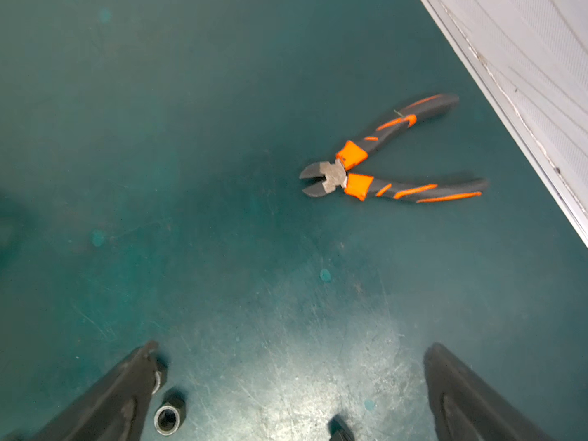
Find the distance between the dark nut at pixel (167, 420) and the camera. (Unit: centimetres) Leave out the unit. 23.6
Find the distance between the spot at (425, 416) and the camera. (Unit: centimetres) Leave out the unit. 23.7
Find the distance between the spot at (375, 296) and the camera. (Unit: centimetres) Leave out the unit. 24.7
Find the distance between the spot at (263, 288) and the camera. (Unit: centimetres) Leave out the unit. 24.9
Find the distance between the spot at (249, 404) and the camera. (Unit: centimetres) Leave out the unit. 23.9
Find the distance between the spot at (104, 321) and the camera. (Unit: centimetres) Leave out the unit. 24.8
